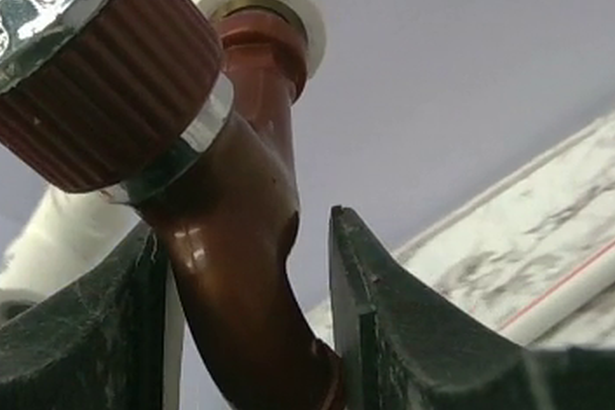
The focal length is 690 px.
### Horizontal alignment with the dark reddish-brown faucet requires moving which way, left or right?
Left

